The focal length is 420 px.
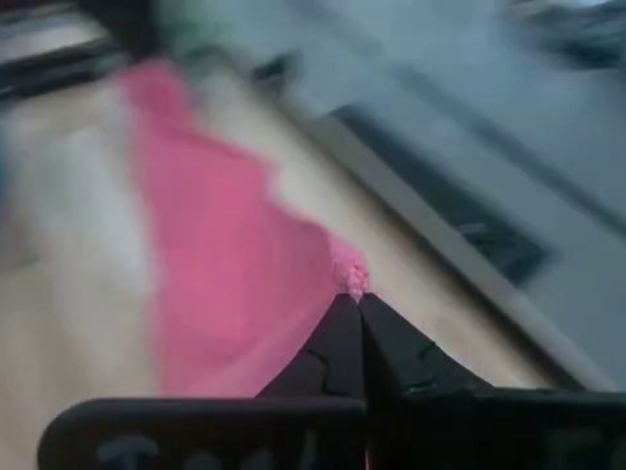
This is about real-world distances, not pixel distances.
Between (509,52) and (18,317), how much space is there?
2831 millimetres

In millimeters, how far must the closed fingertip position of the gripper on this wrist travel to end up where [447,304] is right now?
329

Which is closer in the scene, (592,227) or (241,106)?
(241,106)

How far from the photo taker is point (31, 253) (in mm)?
416

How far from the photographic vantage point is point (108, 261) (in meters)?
0.417

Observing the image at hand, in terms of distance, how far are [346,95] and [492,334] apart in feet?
6.337

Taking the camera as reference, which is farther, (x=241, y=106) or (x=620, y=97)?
(x=620, y=97)

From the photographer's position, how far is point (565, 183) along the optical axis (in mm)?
1819

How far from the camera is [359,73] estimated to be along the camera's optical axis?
2295 mm

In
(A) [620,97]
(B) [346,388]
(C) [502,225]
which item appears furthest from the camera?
(A) [620,97]

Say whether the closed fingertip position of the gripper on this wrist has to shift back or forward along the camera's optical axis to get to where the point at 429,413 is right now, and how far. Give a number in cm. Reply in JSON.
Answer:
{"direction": "back", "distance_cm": 5.5}

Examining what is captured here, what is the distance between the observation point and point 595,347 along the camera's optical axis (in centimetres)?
132.1

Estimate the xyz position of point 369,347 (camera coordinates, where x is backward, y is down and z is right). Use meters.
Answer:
(-0.080, 0.021, 0.011)

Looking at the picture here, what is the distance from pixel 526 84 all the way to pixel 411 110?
740 mm

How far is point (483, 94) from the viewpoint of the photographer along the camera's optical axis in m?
2.227

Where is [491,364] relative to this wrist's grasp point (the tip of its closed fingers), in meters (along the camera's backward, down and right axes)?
(-0.266, 0.096, 0.149)

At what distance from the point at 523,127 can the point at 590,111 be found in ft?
1.422

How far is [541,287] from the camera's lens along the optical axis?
145.8 centimetres

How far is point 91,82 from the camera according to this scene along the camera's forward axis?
607 millimetres

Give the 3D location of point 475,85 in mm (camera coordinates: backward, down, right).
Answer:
(-2279, -801, 871)

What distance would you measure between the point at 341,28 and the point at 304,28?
0.226 meters

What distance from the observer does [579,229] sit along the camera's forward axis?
164.7 centimetres

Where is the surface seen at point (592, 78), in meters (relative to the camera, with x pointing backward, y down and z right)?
(-2.387, -0.878, 1.576)

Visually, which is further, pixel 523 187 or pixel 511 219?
pixel 523 187

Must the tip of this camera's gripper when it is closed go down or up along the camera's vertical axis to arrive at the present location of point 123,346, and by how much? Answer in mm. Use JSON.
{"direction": "down", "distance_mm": 78}

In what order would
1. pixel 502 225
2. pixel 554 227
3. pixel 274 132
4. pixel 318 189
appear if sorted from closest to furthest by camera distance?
pixel 318 189, pixel 274 132, pixel 502 225, pixel 554 227

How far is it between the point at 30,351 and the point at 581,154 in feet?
7.289
